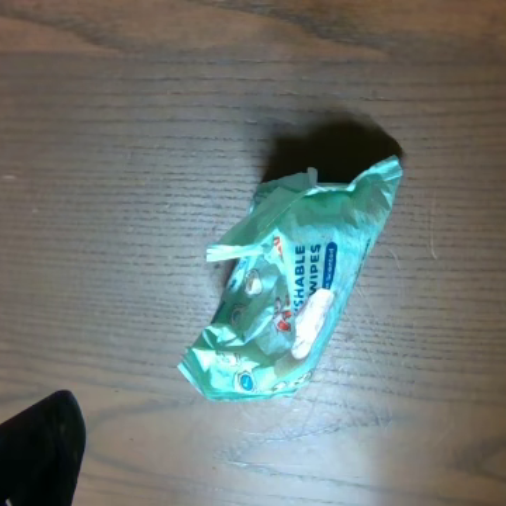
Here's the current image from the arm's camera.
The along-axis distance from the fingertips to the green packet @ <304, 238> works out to 0.07 metres.
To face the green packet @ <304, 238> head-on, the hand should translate 0.00 metres right and 0.01 metres up.
